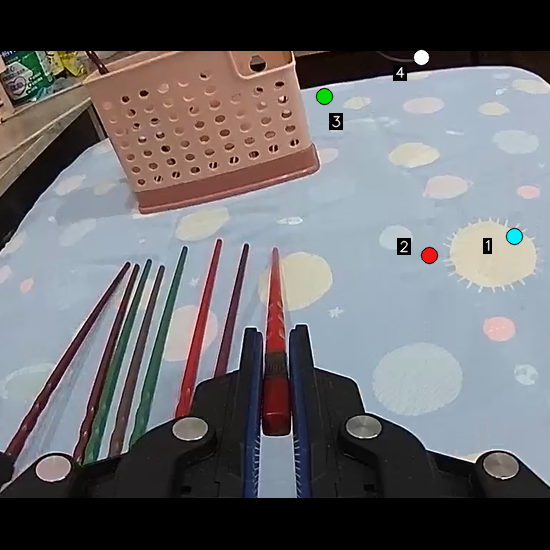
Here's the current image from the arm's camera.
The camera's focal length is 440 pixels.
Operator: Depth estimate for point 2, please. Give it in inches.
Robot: 11.4
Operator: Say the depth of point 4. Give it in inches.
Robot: 27.4
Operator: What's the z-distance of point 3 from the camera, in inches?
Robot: 21.4
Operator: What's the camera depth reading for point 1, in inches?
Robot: 11.0
